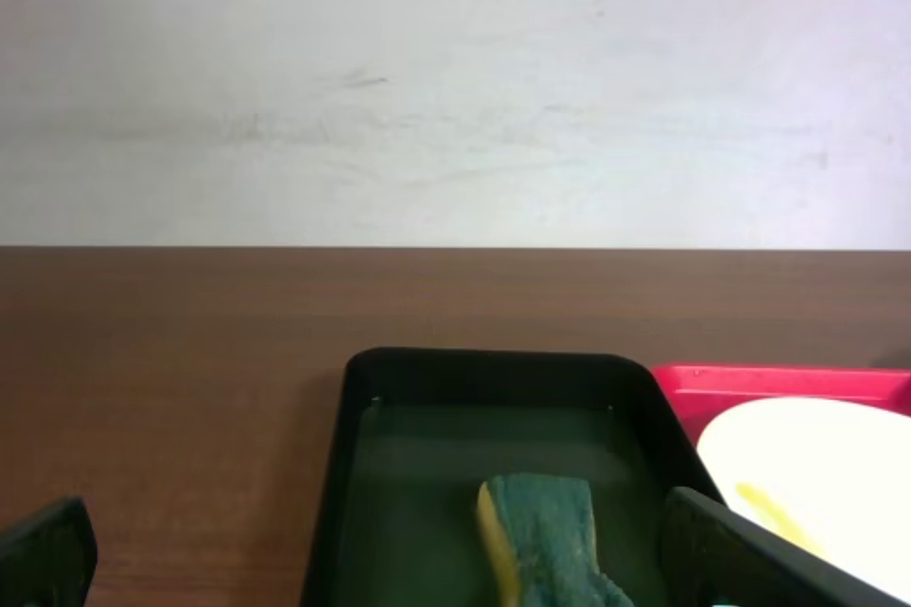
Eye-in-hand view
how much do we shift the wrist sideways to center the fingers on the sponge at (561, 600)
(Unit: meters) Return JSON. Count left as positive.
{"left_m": -0.074}

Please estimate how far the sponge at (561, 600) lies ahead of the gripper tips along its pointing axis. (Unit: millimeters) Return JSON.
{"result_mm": 87}

